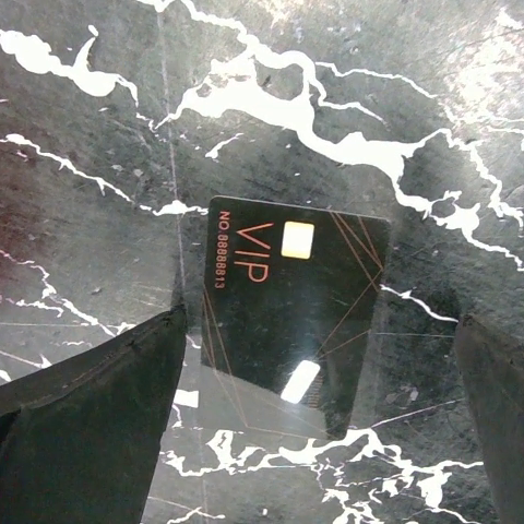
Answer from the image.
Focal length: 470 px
What's the grasp width for the dark credit card marked VIP? Answer in millimetres. Answer: 53 mm
